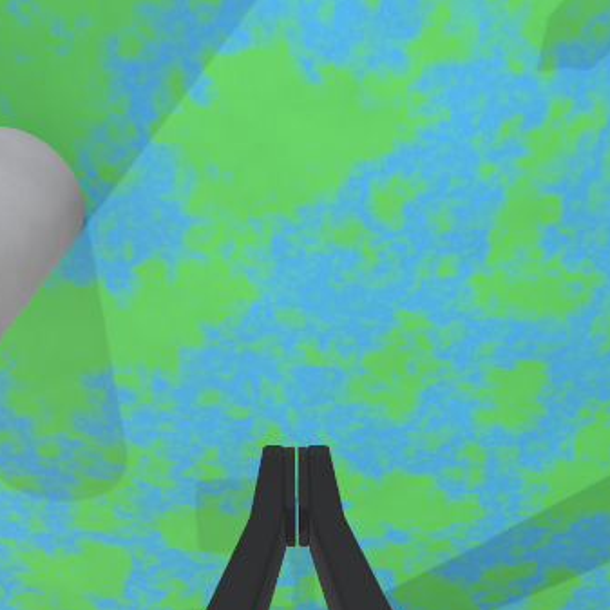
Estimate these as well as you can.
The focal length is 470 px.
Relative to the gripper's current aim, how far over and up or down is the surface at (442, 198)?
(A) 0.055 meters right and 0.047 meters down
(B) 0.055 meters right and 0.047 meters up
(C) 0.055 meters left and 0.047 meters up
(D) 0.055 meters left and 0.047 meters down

B

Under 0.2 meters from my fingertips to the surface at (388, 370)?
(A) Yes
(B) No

A

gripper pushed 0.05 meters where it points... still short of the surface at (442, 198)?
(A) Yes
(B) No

A

